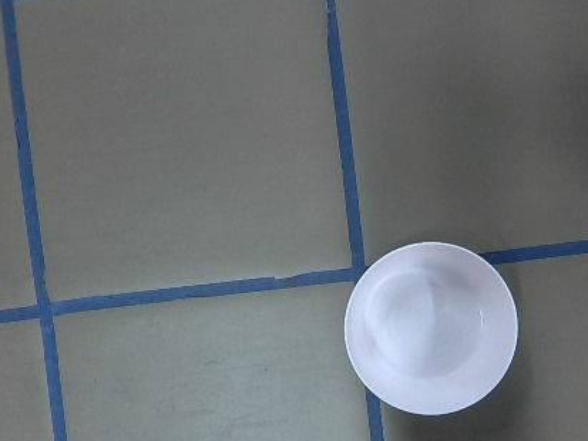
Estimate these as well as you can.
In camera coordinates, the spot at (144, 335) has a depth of 51.0 cm.
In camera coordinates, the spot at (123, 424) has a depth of 51.0 cm.
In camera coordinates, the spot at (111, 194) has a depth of 51.6 cm.
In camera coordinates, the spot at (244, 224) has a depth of 50.5 cm.
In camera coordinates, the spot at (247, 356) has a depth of 50.1 cm.
